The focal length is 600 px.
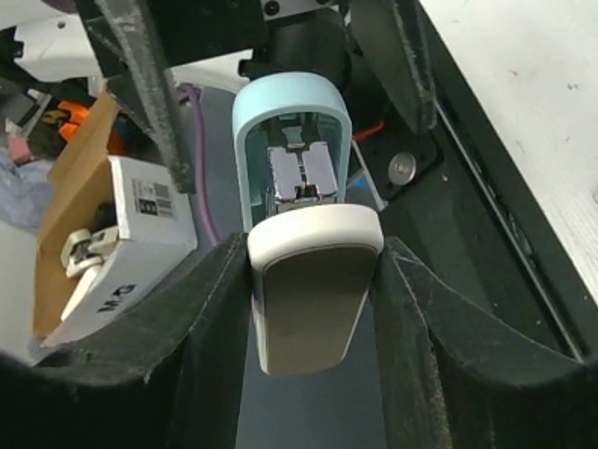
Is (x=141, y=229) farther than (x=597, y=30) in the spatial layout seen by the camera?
Yes

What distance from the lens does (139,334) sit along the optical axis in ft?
0.278

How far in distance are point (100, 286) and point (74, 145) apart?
0.247m

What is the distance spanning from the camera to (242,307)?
0.426 ft

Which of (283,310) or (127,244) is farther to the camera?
(127,244)

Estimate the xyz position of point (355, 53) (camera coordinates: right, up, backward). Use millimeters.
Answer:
(50, 149, -508)

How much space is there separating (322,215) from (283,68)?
34.6 cm

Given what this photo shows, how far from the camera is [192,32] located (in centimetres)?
20.6

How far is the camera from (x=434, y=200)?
48.9 centimetres

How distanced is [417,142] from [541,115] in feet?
0.361

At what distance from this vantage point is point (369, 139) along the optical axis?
0.547 meters

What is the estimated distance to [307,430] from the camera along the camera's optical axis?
21.93 inches

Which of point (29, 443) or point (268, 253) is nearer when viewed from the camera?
point (29, 443)

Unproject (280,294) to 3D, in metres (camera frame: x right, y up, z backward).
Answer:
(-0.004, -0.015, -0.137)

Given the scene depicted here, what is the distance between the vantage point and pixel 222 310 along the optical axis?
0.337ft

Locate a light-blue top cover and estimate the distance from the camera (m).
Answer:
(290,123), 0.144 m

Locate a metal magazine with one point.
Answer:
(301, 174)

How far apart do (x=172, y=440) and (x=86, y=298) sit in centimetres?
72.7

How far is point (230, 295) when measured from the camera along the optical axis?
0.112 meters
